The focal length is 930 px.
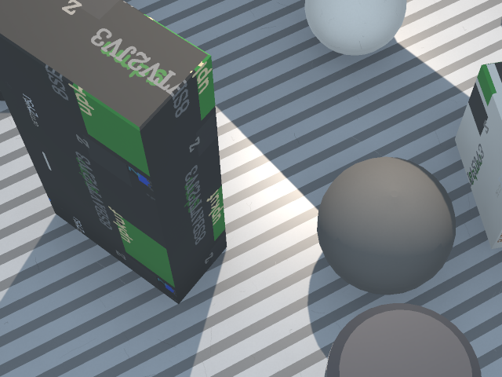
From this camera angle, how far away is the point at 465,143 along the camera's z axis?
493mm

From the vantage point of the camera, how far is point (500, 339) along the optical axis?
0.458 meters

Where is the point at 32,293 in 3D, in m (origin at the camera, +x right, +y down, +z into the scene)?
(-0.111, 0.053, 0.472)

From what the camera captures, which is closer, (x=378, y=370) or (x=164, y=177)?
(x=378, y=370)

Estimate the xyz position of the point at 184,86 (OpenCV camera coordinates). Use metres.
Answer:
(-0.023, -0.036, 0.329)

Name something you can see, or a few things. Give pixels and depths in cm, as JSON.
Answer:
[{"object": "box", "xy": [119, 132], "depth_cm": 33.3}]

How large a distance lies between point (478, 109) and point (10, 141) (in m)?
0.252

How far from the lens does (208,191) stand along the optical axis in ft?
1.347

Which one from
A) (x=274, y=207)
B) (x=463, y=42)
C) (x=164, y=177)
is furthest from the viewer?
(x=463, y=42)

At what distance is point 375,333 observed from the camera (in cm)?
32.1

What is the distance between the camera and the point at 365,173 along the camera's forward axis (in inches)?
17.02

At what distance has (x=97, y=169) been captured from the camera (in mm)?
383

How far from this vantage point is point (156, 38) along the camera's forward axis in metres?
0.336

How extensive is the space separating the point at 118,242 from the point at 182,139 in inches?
4.53

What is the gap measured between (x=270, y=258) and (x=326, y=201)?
5.6cm

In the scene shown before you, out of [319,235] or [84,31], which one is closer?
[84,31]

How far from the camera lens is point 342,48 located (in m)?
0.512

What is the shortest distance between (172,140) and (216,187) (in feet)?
0.240
